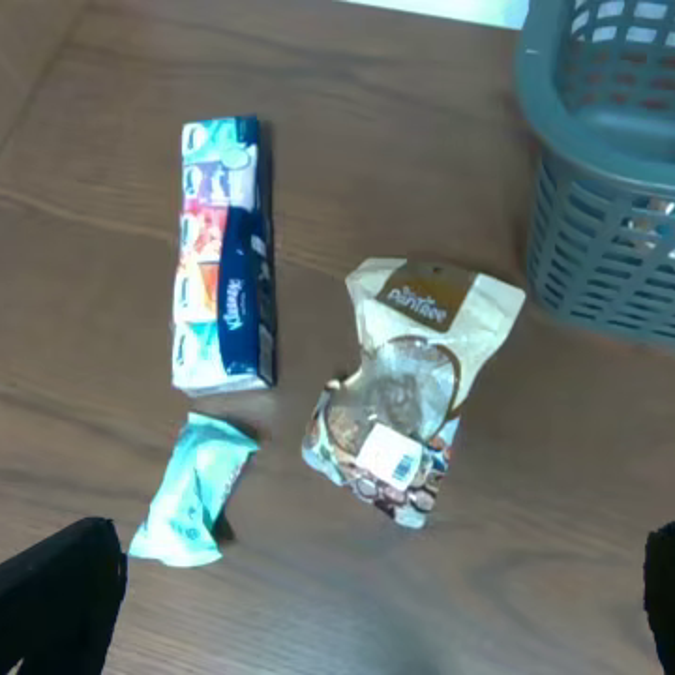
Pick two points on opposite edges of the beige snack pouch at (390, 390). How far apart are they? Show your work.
Physical size ~ 20.4 cm
Opposite edges: (348, 487), (446, 265)
Size in the image = sqrt((446 - 348)**2 + (487 - 265)**2) = 243 px
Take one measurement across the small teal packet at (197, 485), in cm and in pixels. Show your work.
Physical size ~ 11.9 cm
Opposite edges: (170, 565), (221, 420)
Size in the image = sqrt((221 - 170)**2 + (565 - 420)**2) = 154 px
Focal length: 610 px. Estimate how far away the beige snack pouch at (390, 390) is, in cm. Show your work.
Depth = focal length * physical size / size in the image = 610 * 20.4 / 243 = 51.2 cm
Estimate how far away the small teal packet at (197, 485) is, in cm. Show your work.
Depth = focal length * physical size / size in the image = 610 * 11.9 / 154 = 47.1 cm
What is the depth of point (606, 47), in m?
0.544
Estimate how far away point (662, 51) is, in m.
0.539
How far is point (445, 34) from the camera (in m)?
0.686
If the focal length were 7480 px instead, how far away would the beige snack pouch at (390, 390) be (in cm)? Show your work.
Depth = focal length * physical size / size in the image = 7480 * 20.4 / 243 = 628.0 cm
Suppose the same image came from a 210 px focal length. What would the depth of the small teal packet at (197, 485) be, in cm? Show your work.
Depth = focal length * physical size / size in the image = 210 * 11.9 / 154 = 16.2 cm
